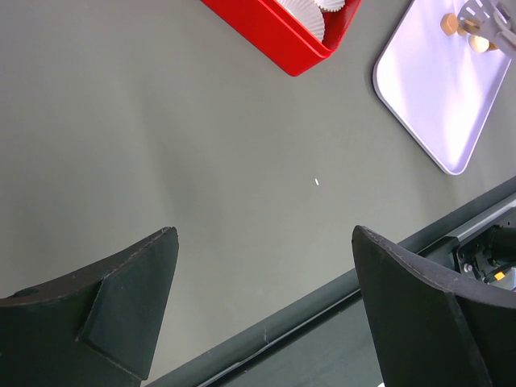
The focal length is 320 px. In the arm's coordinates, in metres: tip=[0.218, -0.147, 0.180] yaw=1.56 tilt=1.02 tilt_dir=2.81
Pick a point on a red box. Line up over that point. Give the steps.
Red box: at (262, 20)
Spot straight below the gripper: (186, 226)
Offset right in the image ~ 0.057 m
Offset up in the image ~ 0.191 m
Image right, in the arm's axes = (cos(yaw), sin(yaw)) = (cos(1.56), sin(1.56)) = (0.011, 1.000)
Image up, in the arm's axes = (-sin(yaw), cos(yaw)) = (-1.000, 0.011)
Move = offset right * image right + offset up * image up = 0.057 * (0.011, 1.000) + 0.191 * (-1.000, 0.011) = (-0.190, 0.059) m
Target = tip + move = (0.218, -0.147) + (-0.190, 0.059) = (0.028, -0.088) m
Length of the move = sqrt((-0.190)**2 + 0.059**2) = 0.199 m
Lined up before the move (within 0.02 m)? 0.199 >= 0.02, so no
